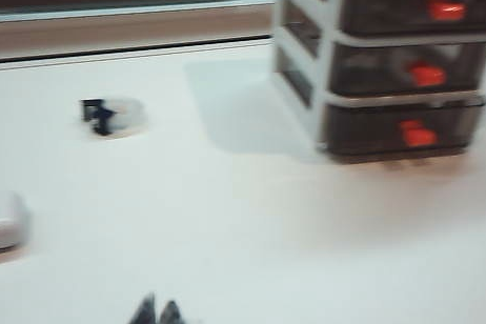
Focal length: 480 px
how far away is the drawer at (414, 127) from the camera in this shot 37.4 centimeters
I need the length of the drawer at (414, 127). 12.3 centimeters
